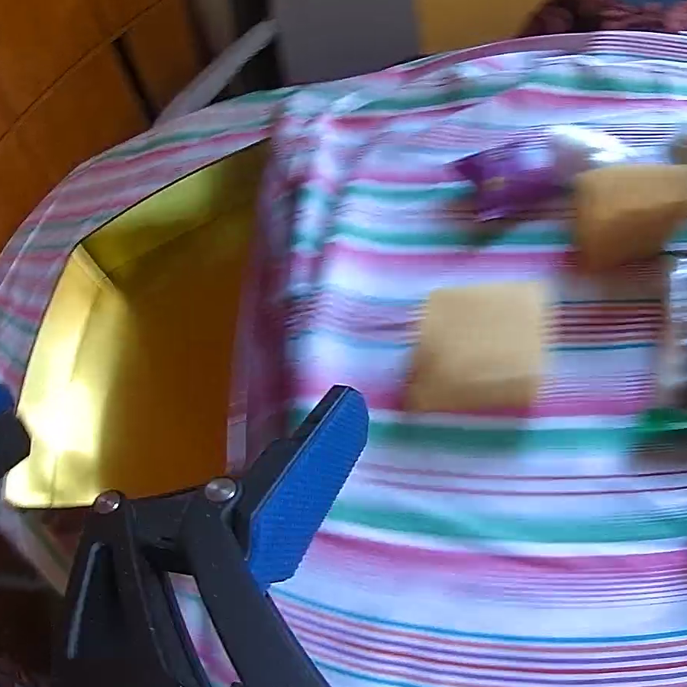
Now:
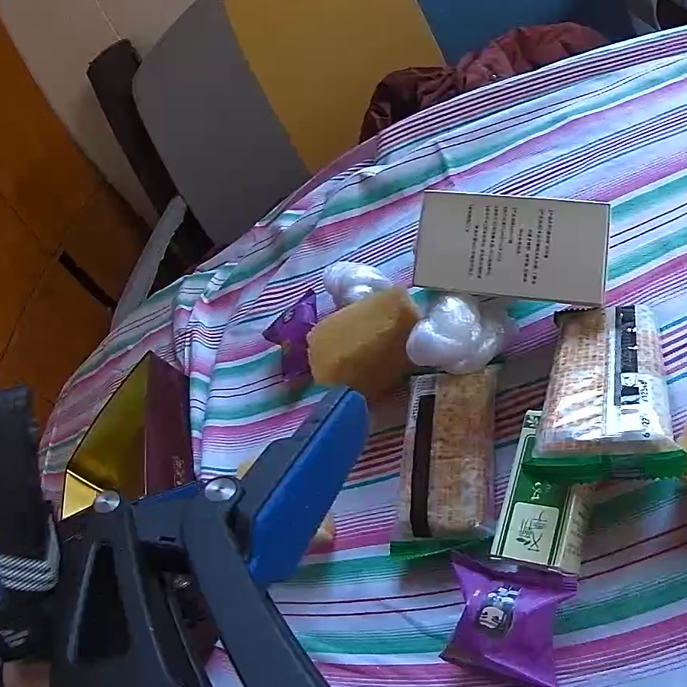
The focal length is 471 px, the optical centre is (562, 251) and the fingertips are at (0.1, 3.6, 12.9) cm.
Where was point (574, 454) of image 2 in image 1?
out of view
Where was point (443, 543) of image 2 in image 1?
out of view
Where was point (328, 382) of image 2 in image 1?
[587, 232]
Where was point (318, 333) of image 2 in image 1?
[604, 175]
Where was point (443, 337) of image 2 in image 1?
out of view
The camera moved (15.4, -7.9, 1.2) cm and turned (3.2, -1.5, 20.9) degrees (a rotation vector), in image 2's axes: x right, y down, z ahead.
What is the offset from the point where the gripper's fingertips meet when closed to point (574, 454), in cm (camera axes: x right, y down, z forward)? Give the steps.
Same point in image 1: out of view, so can't triangulate
Depth by eye ≈ 15.9 cm
Right of the camera ≈ 0.4 cm
Down from the camera ≈ 7.3 cm
Offset = (right, down, depth) - fingertips = (0.4, 7.3, 15.9) - (0.1, 3.6, 12.9) = (0.3, 3.7, 3.0) cm
Between the fingers? no
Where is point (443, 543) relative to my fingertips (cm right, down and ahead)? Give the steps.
Same point in image 1: out of view, so can't triangulate
Depth by eye ≈ 18.3 cm
Right of the camera ≈ -5.5 cm
Down from the camera ≈ 13.5 cm
Offset = (right, down, depth) - fingertips = (-5.5, 13.5, 18.3) - (0.1, 3.6, 12.9) = (-5.6, 9.9, 5.4) cm
Between the fingers? no
